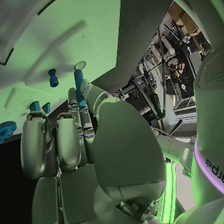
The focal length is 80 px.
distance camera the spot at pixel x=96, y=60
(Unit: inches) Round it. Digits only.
6
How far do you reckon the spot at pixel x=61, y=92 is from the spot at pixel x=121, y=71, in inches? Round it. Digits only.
9
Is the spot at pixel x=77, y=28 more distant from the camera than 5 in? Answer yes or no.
No.
